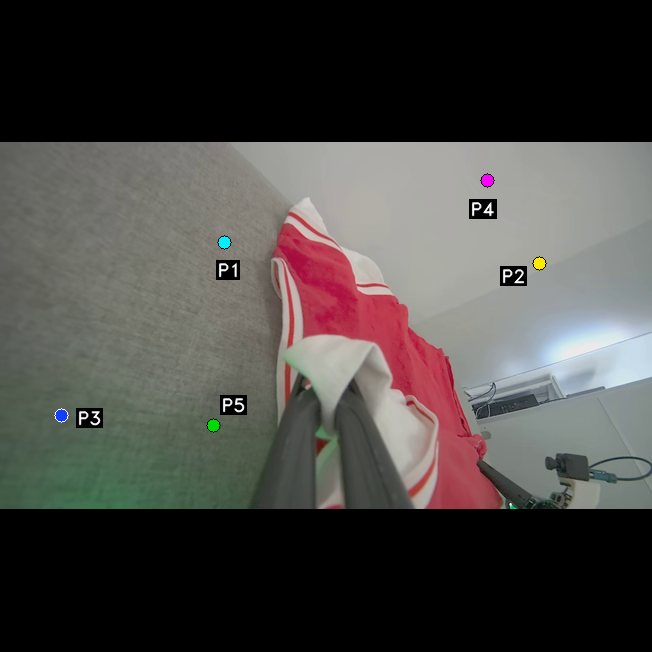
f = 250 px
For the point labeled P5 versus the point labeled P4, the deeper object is the point labeled P4.
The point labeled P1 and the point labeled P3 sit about 4.1 in from each other.
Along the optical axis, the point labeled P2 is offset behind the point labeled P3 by 21.4 in.
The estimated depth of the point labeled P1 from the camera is 5.4 in.
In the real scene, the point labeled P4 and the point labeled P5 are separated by 21.8 in, point to point.
